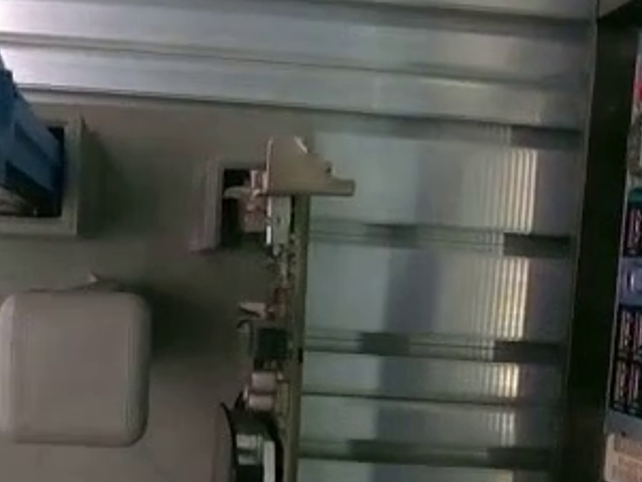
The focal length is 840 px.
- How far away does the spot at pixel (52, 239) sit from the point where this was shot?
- 28.6 centimetres
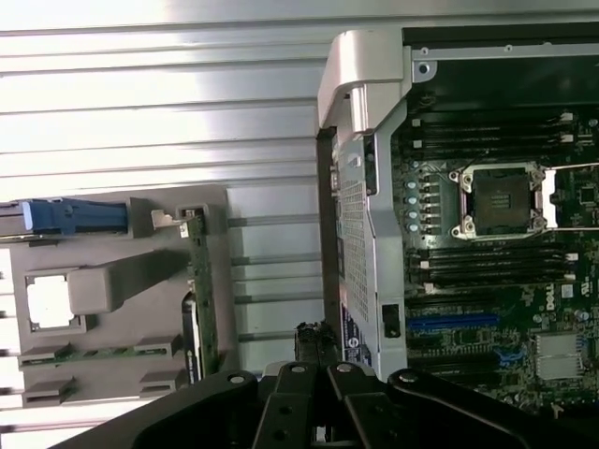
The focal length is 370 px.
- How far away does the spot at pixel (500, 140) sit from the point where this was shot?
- 36.1 centimetres
